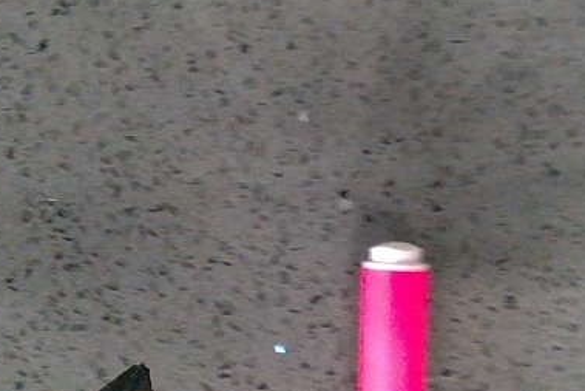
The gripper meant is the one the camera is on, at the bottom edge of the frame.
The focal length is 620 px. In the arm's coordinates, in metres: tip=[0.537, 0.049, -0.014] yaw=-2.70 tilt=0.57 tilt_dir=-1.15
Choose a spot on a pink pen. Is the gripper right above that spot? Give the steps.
Pink pen: at (394, 334)
Where the gripper would land: (380, 356)
Gap right in the image ≈ 0.002 m
Gap up in the image ≈ 0.005 m
Image right, in the arm's axes = (cos(yaw), sin(yaw)) = (cos(-2.70), sin(-2.70)) = (-0.904, -0.427)
Image up, in the arm's axes = (-sin(yaw), cos(yaw)) = (0.427, -0.904)
Move = gap right * image right + gap up * image up = 0.002 * (-0.904, -0.427) + 0.005 * (0.427, -0.904) = (0.000, -0.005) m
Goal = tip + move = (0.537, 0.049) + (0.000, -0.005) = (0.537, 0.044) m
Length of the move = sqrt(0.000^2 + (-0.005)^2) = 0.005 m
Lined up (within 0.02 m)? 0.005 < 0.02, so yes
